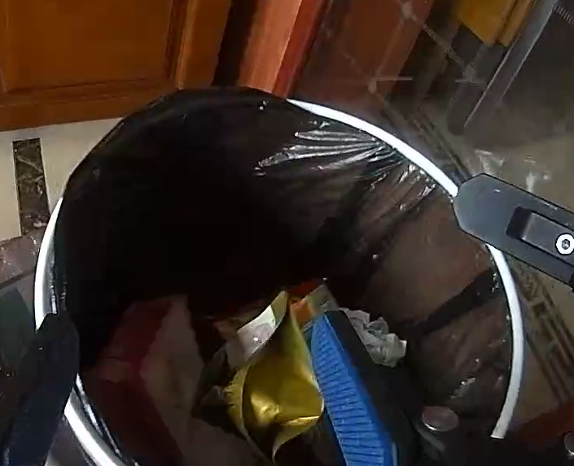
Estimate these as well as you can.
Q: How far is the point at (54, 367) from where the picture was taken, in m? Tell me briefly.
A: The camera sees the point at (54, 367) at a depth of 0.091 m.
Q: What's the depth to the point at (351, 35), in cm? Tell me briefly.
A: The camera sees the point at (351, 35) at a depth of 63.6 cm.
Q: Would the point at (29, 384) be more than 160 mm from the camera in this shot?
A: No
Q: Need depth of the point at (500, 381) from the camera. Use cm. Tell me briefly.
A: From where the picture was taken, the point at (500, 381) is about 19.8 cm away.
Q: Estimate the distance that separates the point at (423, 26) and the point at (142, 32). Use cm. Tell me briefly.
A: Going straight from the point at (423, 26) to the point at (142, 32) covers 40.8 cm.
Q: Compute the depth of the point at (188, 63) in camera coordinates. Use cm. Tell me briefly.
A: In this image, the depth of the point at (188, 63) is roughly 74.8 cm.
